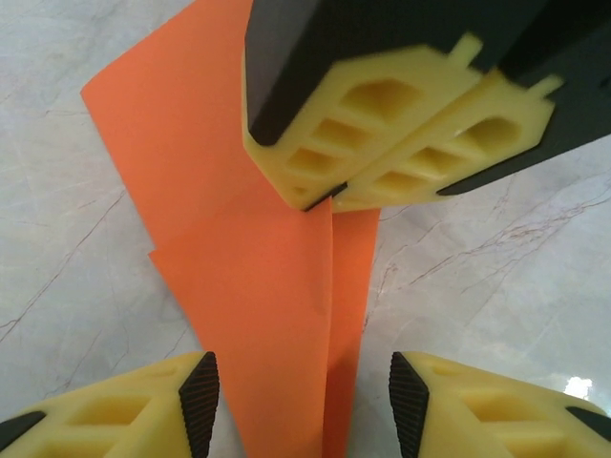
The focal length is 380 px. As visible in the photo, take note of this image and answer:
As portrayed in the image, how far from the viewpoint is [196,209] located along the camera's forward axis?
0.442 feet

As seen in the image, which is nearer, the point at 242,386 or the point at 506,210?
the point at 242,386

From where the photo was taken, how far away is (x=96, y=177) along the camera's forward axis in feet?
0.475

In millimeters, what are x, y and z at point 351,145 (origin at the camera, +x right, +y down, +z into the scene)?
(10, -16, 70)

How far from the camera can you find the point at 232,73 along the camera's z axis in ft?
0.517

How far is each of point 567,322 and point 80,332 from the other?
15.0 cm

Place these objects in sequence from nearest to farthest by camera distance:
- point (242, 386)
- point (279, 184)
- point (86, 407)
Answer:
point (86, 407) < point (279, 184) < point (242, 386)

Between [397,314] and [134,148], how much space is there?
11.8cm

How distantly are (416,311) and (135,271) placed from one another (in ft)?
0.306

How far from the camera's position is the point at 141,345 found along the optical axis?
115mm

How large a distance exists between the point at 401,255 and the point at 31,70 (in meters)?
0.187

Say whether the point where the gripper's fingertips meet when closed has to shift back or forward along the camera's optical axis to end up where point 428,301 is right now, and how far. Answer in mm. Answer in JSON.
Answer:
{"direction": "forward", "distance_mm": 24}

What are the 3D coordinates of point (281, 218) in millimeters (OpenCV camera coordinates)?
(-6, -4, 121)

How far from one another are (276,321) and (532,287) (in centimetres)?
8.1

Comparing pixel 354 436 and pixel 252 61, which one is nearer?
pixel 252 61

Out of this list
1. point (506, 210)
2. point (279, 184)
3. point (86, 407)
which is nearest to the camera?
point (86, 407)

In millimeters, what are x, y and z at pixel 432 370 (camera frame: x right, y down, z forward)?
(28, 29, 78)

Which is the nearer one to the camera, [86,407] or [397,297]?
[86,407]

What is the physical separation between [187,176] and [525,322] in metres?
0.124

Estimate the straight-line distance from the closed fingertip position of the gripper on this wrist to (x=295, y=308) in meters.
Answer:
0.022

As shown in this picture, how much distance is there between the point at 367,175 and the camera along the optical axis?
0.080 m

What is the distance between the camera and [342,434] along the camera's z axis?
101 mm

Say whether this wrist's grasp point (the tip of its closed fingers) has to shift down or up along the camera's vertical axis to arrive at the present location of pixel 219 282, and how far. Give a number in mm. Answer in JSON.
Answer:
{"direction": "up", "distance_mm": 18}

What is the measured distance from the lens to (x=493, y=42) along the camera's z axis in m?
0.046

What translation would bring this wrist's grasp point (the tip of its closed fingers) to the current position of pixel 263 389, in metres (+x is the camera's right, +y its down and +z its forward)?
(-0.011, 0.010, 0.014)

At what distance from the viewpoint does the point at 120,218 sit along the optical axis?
0.136 meters

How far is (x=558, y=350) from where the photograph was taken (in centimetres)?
10.8
